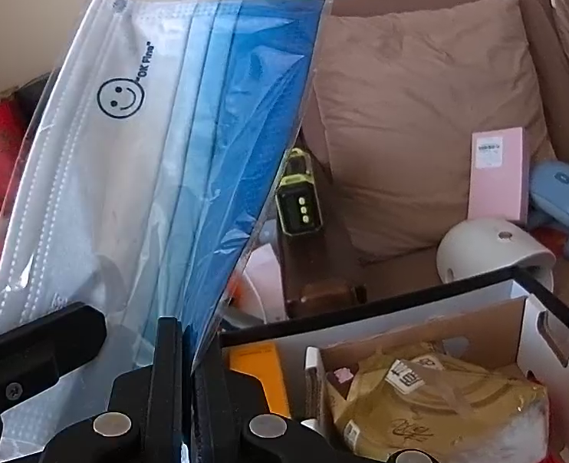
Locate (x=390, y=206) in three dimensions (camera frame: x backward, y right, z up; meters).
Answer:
(-0.898, 0.207, 0.046)

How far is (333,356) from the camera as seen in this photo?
340 mm

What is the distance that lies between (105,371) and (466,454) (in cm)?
18.4

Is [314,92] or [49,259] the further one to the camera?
[314,92]

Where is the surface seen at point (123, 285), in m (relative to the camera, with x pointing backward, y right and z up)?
(-0.140, -0.049, -0.017)

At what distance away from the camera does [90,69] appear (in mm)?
158

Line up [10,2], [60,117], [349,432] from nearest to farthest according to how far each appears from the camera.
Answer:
[60,117] → [349,432] → [10,2]

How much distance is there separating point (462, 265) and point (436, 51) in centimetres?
47.6

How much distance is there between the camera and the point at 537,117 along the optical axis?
3.074 ft

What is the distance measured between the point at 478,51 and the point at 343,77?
12.56 inches

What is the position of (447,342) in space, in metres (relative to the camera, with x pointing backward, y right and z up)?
(-0.337, 0.126, -0.083)

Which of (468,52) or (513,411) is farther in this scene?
(468,52)

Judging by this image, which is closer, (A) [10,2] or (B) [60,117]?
(B) [60,117]

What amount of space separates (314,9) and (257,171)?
0.065 meters

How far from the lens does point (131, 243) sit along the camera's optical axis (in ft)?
0.474

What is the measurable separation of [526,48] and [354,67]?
43.6cm

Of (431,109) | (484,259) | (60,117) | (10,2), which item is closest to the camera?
(60,117)

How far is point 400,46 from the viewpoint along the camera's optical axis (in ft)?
3.063

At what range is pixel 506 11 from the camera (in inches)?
37.04

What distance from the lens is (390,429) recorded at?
0.233 metres

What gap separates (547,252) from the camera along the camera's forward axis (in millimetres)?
642

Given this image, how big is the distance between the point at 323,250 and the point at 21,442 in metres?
0.562

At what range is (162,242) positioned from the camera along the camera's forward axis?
14.3 cm
